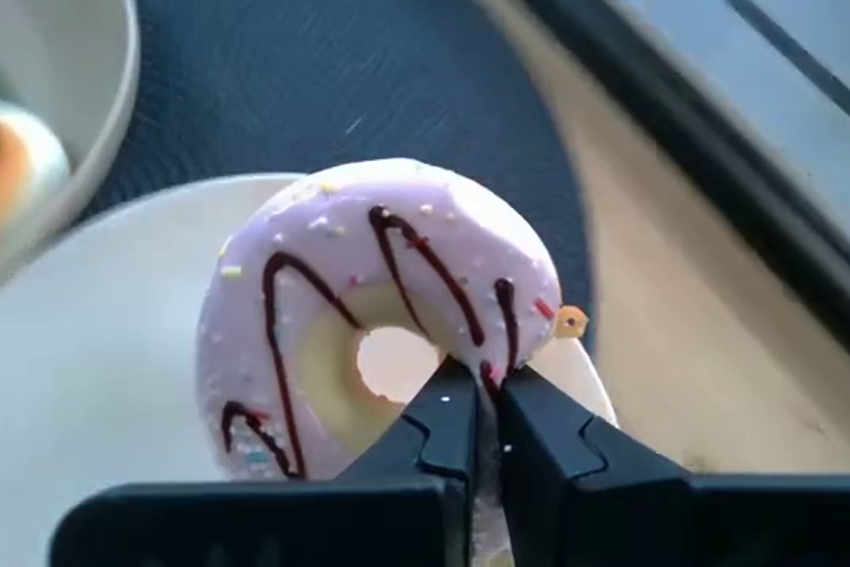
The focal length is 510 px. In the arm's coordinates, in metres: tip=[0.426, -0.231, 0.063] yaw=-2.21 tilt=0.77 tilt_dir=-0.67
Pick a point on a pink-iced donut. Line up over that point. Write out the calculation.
Pink-iced donut: at (375, 315)
Where the gripper would land: (489, 371)
Gap right in the picture ≈ -0.024 m
Gap up in the picture ≈ 0.007 m
Picture right, in the arm's axes = (cos(yaw), sin(yaw)) = (cos(-2.21), sin(-2.21)) = (-0.597, -0.803)
Picture up, in the arm's axes = (-sin(yaw), cos(yaw)) = (0.803, -0.597)
Move = gap right × picture right + gap up × picture up = -0.024 × (-0.597, -0.803) + 0.007 × (0.803, -0.597) = (0.020, 0.015) m
New position = tip + move = (0.426, -0.231) + (0.020, 0.015) = (0.446, -0.216) m
Length of the move = √(0.020² + 0.015²) = 0.025 m
Lined up to begin with (within 0.02 m)? 0.025 ≥ 0.02, so no
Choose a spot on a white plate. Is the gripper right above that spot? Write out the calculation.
White plate: at (68, 392)
Where the gripper would land: (489, 371)
Gap right in the picture ≈ -0.124 m
Gap up in the picture ≈ 0.004 m
Picture right, in the arm's axes = (cos(yaw), sin(yaw)) = (cos(-2.21), sin(-2.21)) = (-0.597, -0.803)
Picture up, in the arm's axes = (-sin(yaw), cos(yaw)) = (0.803, -0.597)
Move = gap right × picture right + gap up × picture up = -0.124 × (-0.597, -0.803) + 0.004 × (0.803, -0.597) = (0.077, 0.097) m
New position = tip + move = (0.426, -0.231) + (0.077, 0.097) = (0.503, -0.134) m
Length of the move = √(0.077² + 0.097²) = 0.124 m
Lined up (within 0.02 m)? 0.124 ≥ 0.02, so no
